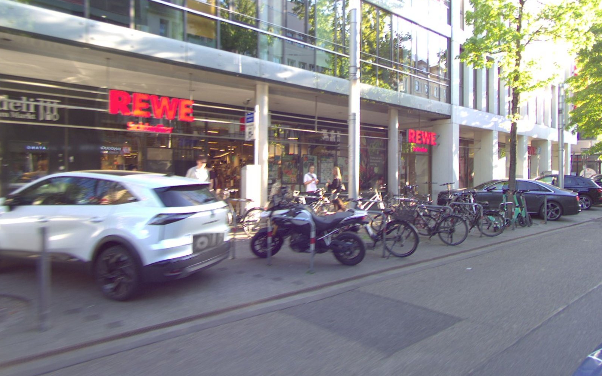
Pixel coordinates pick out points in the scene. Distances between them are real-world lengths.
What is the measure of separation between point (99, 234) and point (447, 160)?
1556 cm

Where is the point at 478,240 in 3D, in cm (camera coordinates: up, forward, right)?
(-125, 926, 443)

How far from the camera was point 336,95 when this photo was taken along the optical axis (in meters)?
12.7

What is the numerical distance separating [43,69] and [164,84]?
2.93 m

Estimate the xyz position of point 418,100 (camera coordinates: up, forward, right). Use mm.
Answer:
(3497, 15112, 4857)

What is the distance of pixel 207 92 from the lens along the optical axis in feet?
38.7

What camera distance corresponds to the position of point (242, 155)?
1813 cm

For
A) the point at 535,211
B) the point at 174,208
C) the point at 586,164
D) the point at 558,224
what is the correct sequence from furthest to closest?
1. the point at 586,164
2. the point at 535,211
3. the point at 558,224
4. the point at 174,208

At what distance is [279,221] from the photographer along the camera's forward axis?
6.55 meters

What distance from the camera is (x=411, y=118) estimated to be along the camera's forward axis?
17299 mm

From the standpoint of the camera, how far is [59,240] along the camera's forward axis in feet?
16.6

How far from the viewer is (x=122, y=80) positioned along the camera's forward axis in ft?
33.9

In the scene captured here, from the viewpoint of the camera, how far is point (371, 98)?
44.0 feet

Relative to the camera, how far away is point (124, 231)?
15.4 ft

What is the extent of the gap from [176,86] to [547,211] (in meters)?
13.0

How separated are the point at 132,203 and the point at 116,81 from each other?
7.05 meters

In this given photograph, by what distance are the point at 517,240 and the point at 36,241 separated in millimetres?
9997

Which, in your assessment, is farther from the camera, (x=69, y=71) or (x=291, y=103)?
(x=291, y=103)

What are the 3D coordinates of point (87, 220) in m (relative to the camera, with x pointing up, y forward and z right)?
(-0.41, 4.92, -2.82)

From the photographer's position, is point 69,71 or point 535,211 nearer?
point 69,71

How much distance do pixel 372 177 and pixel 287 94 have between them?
8.18 meters

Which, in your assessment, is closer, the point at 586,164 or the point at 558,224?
the point at 558,224

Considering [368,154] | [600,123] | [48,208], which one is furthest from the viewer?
[600,123]
